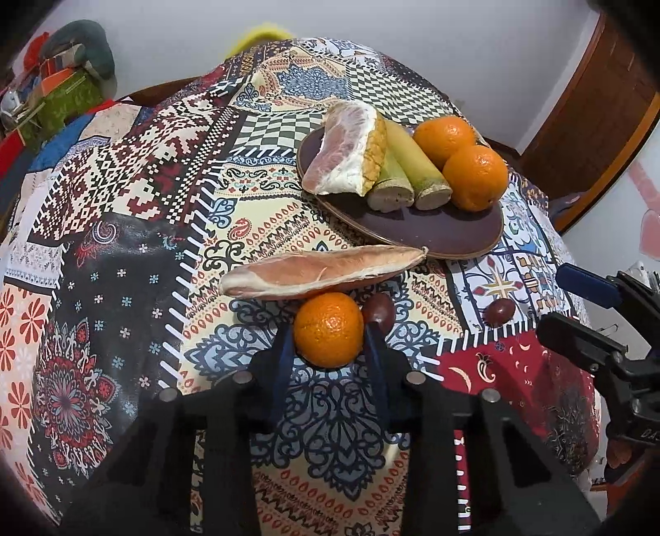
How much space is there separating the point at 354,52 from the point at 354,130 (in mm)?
438

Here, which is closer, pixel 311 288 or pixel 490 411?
pixel 490 411

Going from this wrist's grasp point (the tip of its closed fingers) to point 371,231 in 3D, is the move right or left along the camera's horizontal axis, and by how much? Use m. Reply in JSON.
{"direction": "right", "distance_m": 0.025}

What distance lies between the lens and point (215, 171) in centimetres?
17.1

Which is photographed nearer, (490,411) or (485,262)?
(490,411)

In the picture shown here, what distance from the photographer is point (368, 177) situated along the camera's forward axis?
0.146 m

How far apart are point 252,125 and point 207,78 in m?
0.299

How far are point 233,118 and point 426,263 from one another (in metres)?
0.244

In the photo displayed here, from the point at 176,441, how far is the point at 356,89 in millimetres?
471

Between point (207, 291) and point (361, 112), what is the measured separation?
0.164m

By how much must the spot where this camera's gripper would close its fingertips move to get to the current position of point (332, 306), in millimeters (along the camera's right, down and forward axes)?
(1, -17, -21)

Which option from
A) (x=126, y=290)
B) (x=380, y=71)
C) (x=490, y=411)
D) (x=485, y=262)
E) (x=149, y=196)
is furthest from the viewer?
(x=380, y=71)

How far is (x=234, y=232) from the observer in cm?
15.1

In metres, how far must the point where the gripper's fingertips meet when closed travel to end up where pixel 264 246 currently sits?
0.064

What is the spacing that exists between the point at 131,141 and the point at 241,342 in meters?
0.218

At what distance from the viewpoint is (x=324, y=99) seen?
0.951 feet

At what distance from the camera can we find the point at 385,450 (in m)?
0.096

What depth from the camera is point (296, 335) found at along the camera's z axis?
0.109m

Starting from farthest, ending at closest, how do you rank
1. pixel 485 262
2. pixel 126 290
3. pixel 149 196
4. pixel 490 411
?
pixel 485 262, pixel 149 196, pixel 126 290, pixel 490 411

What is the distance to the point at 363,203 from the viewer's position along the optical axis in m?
0.182

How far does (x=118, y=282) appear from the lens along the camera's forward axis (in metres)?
0.106

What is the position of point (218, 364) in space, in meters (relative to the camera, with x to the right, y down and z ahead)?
(-0.054, 0.048, 0.107)

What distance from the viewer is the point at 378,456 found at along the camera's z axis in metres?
0.094

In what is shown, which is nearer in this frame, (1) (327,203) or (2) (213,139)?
(1) (327,203)

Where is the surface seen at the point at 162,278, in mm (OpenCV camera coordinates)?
(-96, 7, 122)

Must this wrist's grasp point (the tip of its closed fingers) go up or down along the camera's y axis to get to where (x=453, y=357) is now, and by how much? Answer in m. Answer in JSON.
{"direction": "down", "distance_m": 0.020}

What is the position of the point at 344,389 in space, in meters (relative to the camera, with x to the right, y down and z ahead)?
(0.007, 0.062, 0.116)
